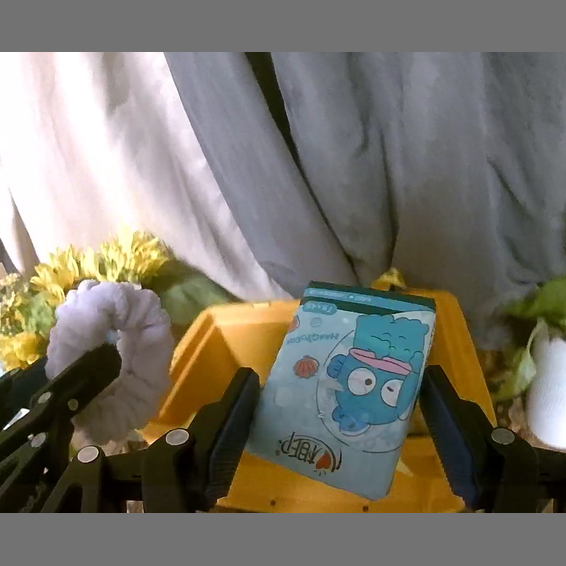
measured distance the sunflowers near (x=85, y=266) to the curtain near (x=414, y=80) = 38.5 cm
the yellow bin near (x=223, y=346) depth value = 40.0 cm
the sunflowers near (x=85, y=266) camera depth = 33.5 cm
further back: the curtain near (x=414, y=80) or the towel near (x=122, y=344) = the curtain
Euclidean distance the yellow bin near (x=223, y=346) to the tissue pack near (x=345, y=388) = 31.9 cm
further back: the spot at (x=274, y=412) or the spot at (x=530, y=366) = the spot at (x=530, y=366)
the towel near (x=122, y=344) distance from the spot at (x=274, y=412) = 8.5 cm
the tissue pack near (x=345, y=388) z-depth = 9.8 cm
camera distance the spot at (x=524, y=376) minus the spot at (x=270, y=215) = -12.8 cm
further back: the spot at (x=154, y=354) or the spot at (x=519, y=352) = the spot at (x=519, y=352)
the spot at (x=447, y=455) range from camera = 7.5 cm
